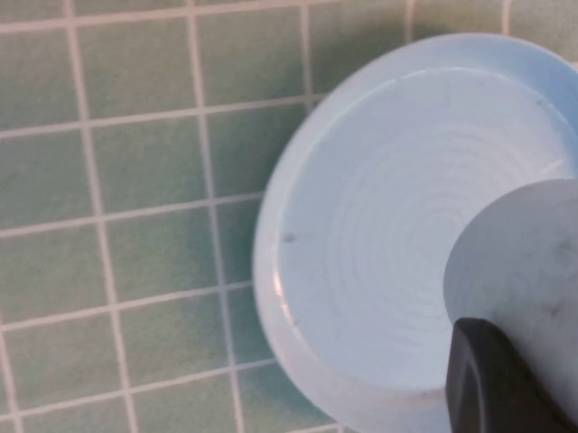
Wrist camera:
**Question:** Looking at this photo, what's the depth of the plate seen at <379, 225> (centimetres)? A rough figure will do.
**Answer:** approx. 27cm

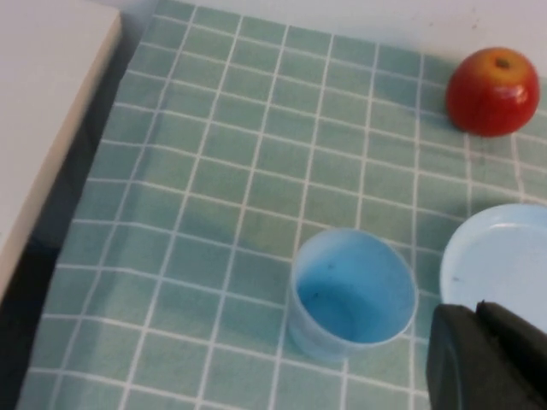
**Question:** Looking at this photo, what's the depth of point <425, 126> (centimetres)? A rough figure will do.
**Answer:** approx. 52cm

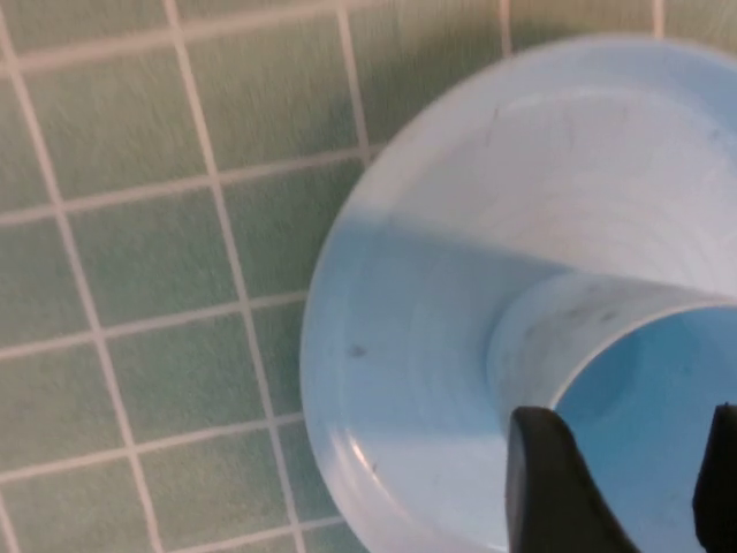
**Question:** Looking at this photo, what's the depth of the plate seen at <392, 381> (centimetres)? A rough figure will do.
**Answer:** approx. 25cm

